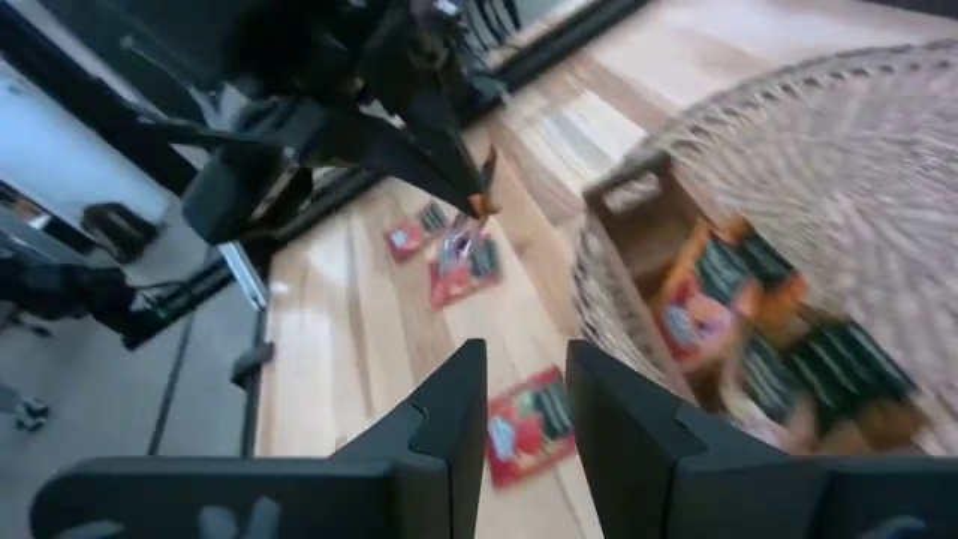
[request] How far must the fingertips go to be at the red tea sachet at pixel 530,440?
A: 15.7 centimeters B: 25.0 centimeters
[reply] B
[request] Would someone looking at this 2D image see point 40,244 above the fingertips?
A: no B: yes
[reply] B
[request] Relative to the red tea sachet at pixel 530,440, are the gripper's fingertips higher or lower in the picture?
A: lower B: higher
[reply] B
